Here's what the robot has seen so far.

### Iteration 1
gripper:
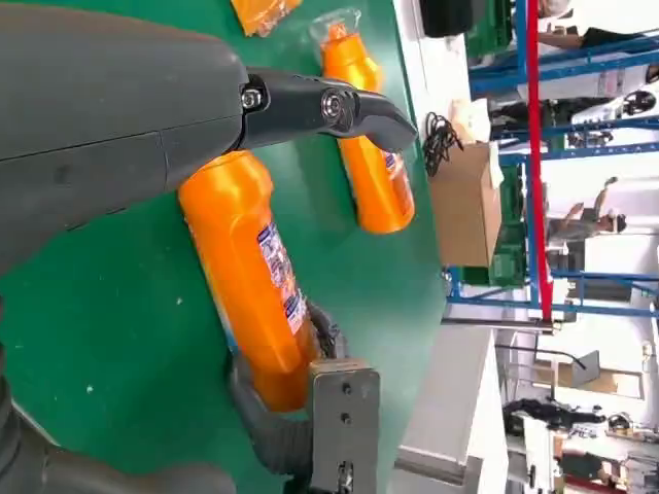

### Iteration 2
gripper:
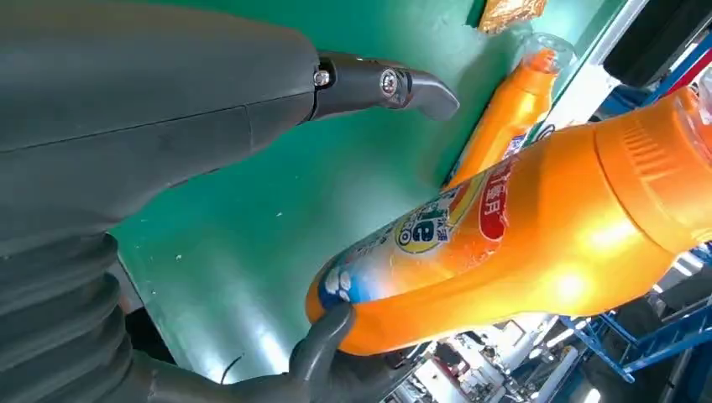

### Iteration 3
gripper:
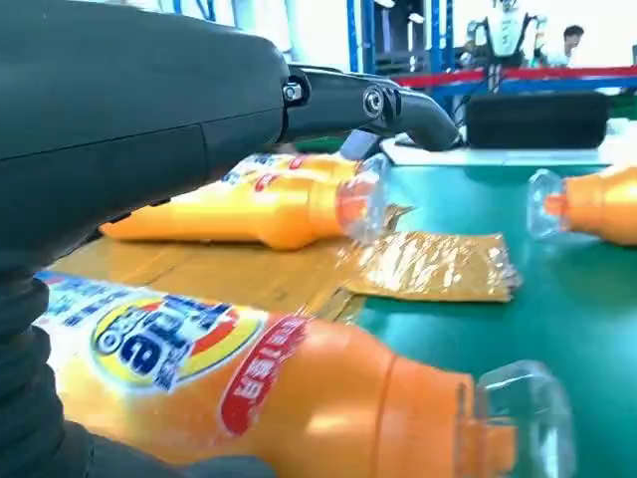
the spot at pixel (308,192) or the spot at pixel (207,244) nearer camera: spot at pixel (308,192)
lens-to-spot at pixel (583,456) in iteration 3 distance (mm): 183
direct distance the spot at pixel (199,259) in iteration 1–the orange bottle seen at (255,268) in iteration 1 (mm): 72
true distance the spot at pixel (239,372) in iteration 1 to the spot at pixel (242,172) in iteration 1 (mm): 177
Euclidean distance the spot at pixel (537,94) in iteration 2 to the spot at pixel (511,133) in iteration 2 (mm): 58
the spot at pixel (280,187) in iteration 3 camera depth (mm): 410
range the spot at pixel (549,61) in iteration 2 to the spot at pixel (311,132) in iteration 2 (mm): 324
